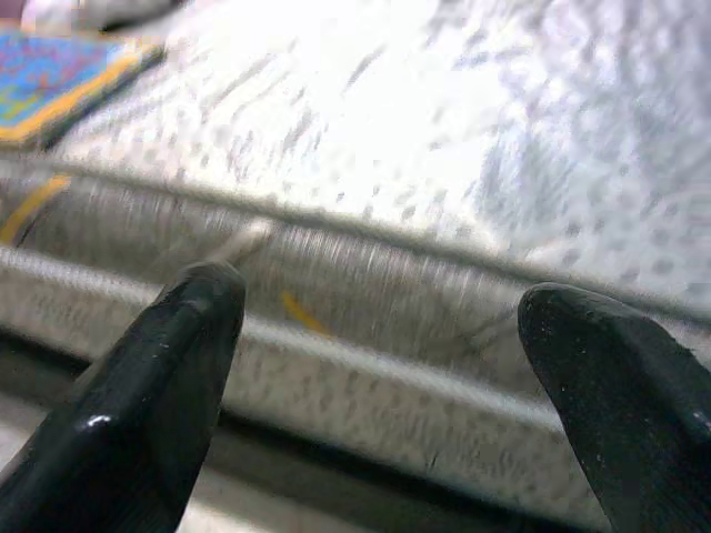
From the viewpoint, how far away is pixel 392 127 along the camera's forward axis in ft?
0.907

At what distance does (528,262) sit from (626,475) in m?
0.143

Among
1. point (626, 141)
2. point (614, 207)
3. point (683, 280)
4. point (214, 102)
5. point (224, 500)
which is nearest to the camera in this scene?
point (683, 280)

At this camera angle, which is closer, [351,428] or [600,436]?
[600,436]

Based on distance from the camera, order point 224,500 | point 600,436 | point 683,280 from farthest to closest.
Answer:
point 224,500 → point 683,280 → point 600,436

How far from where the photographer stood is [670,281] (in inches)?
7.54

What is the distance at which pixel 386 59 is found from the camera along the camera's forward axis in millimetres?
346

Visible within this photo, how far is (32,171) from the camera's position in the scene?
0.871 ft

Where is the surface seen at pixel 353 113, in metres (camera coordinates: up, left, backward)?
(0.099, 0.002, -0.288)

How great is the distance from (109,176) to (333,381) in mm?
172

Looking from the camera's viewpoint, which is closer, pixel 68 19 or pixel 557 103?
pixel 557 103

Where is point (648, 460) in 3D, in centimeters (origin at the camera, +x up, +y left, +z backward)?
(-2.7, -4.0, -6.2)

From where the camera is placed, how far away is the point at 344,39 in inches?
14.82

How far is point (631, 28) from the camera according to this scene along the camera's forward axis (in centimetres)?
38.5

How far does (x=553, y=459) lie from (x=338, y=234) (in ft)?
0.529

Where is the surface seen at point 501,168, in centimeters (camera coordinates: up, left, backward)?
(5.5, -7.9, -24.6)

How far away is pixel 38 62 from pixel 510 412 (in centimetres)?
39.7

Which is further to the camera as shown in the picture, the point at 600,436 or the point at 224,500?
the point at 224,500

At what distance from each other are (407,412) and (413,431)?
21 millimetres

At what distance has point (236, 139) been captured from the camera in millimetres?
271

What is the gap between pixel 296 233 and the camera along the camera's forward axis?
0.226m

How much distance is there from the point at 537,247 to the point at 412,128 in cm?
11.3

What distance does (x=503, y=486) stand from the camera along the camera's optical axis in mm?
278
